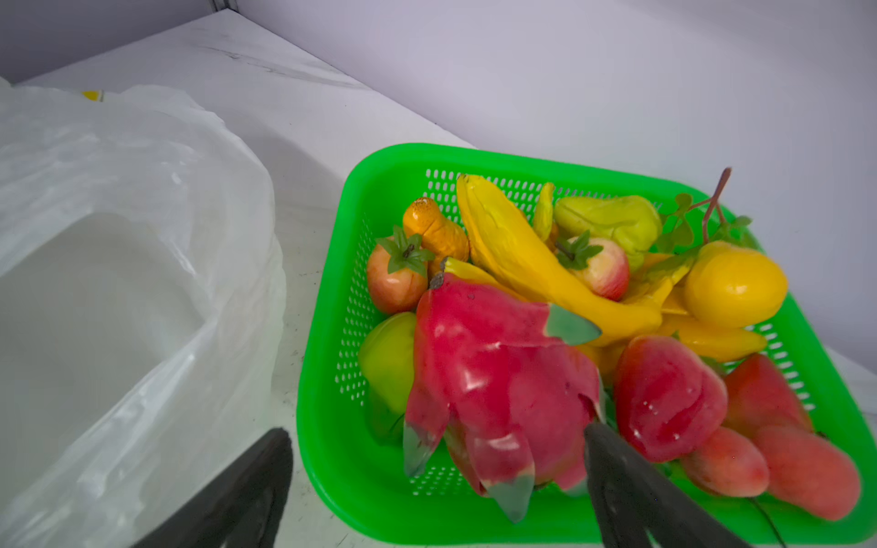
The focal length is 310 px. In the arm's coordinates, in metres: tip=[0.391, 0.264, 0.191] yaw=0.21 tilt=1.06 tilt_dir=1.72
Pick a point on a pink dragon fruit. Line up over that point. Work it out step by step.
Pink dragon fruit: pixel (493, 379)
Spot straight below the gripper: (416, 456)
Offset right in the picture ≈ 0.032 m
Offset up in the picture ≈ 0.027 m
Picture right, in the arm's axes = (cos(yaw), sin(yaw)) = (cos(0.21), sin(0.21)) = (0.978, 0.208)
Picture up, in the arm's axes = (-sin(yaw), cos(yaw)) = (-0.208, 0.978)
Move = offset right * picture right + offset up * picture up = 0.032 * (0.978, 0.208) + 0.027 * (-0.208, 0.978) = (0.026, 0.033) m
New position = tip + move = (0.391, 0.264) + (0.026, 0.033) = (0.417, 0.297) m
Distance to move = sqrt(0.026^2 + 0.033^2) = 0.042 m
Lined up to begin with (within 0.02 m)? 0.042 >= 0.02, so no
